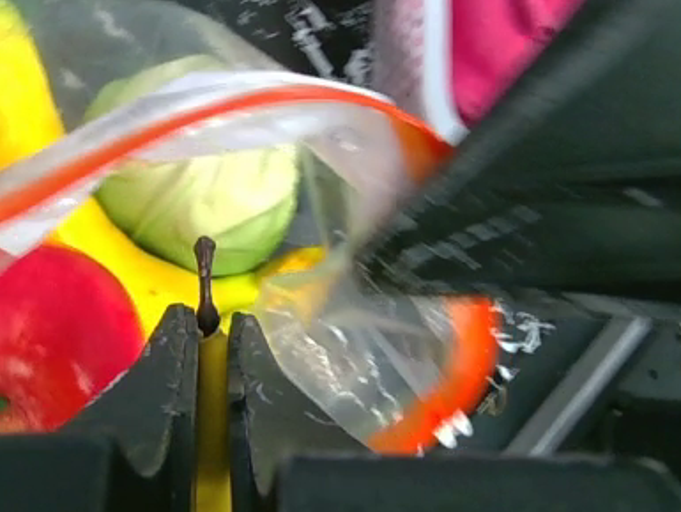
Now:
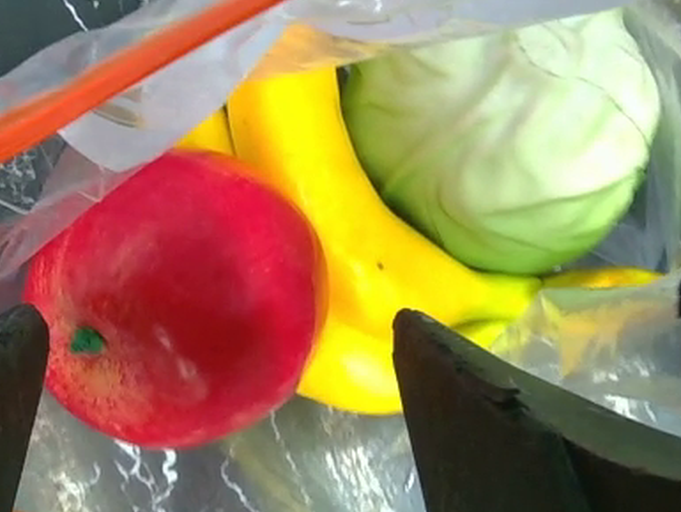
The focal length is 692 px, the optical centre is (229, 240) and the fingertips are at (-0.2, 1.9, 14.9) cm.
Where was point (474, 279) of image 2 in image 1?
[216, 284]
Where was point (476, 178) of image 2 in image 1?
[199, 215]
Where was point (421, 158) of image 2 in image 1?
[158, 209]
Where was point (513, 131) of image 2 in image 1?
[214, 180]
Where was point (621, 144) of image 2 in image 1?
[282, 170]
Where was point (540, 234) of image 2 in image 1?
[249, 242]
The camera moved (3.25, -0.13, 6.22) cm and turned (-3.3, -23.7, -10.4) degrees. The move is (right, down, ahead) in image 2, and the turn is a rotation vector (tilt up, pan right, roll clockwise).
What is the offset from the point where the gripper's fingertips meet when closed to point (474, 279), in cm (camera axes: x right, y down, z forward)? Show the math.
Match in image 1: (216, 284)
Lens distortion: too large to triangulate
Depth ~ 21.3 cm
Right of the camera = (x - centre x) * depth / focal length = (474 - 229) * 21.3 / 692 = 7.5 cm
Down from the camera = (y - centre y) * depth / focal length = (279 - 240) * 21.3 / 692 = 1.2 cm
From the fingertips = (right, down, depth) - fingertips = (7.5, 1.2, 21.3) - (-0.2, 1.9, 14.9) = (7.7, -0.7, 6.4) cm
If I closed now, would that point be between the fingertips? no
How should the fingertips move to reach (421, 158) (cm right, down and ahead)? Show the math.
Match in image 1: (158, 209)
Lens distortion: small
Corrected for the turn = (158, 209) rotated by (3.3, 23.7, 10.4) degrees = (462, 180)
Parallax in x = 462 - 421 = 41 px
Pixels from centre = 462 - 229 = 233 px
Depth = (focal length * move right - pixels from centre * move ahead) / parallax = (692 * 3.25 - 233 * 6.22) / 41 = (2249 - 1449.26) / 41 = 799.74 / 41 = 19.5 cm
Right of the camera = (x - centre x) * depth / focal length = (421 - 229) * 19.5 / 692 = 5.4 cm
Down from the camera = (y - centre y) * depth / focal length = (158 - 240) * 19.5 / 692 = -2.3 cm
From the fingertips = (right, down, depth) - fingertips = (5.4, -2.3, 19.5) - (-0.2, 1.9, 14.9) = (5.6, -4.2, 4.6) cm
If I closed now, would that point be between the fingertips? no
